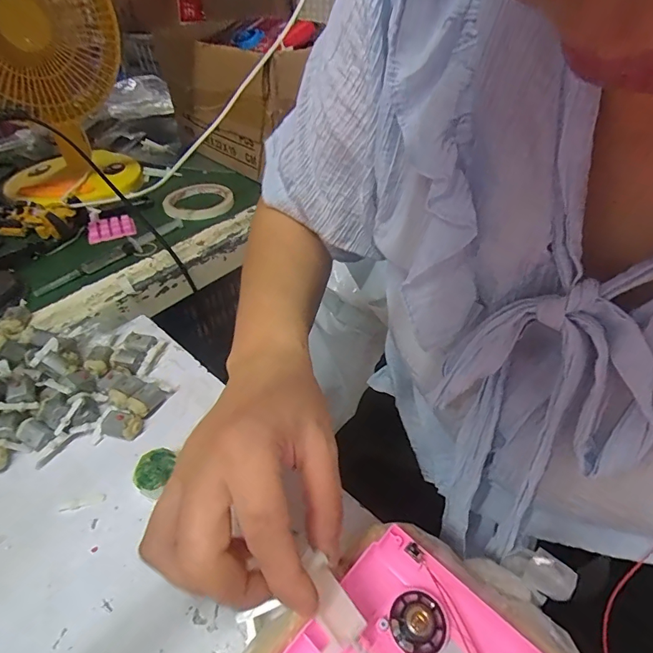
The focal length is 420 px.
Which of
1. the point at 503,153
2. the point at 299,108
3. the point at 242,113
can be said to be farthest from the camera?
the point at 242,113

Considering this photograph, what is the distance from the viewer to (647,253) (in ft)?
0.609

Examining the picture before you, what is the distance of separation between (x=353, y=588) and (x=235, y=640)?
7.8 cm

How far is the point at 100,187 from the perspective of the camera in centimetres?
63.2

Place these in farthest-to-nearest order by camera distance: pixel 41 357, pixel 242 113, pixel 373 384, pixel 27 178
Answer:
pixel 27 178
pixel 242 113
pixel 373 384
pixel 41 357

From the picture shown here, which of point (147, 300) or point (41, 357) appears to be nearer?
point (41, 357)

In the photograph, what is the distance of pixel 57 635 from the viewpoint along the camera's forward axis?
0.811 ft

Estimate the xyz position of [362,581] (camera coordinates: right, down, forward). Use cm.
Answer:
(2.0, 14.1, 23.3)

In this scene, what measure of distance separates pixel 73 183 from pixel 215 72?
0.885ft

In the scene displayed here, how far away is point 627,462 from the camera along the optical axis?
20.2 centimetres

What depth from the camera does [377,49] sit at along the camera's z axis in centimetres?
21.8

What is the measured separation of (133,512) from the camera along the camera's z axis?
0.299 m

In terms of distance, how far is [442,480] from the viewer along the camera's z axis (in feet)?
1.106

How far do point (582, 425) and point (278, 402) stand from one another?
14.8cm

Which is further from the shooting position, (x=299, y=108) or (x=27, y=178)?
(x=27, y=178)

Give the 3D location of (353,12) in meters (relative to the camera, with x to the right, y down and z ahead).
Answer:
(0.016, -0.180, 0.242)

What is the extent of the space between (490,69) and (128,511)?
34.4cm

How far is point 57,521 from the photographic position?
11.57 inches

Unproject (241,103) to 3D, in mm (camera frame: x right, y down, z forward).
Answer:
(-113, -296, 560)

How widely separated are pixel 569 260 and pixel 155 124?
2.707ft

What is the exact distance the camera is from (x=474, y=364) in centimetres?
21.1

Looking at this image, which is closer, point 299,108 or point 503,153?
point 503,153

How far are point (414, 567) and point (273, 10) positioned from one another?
4.823 feet
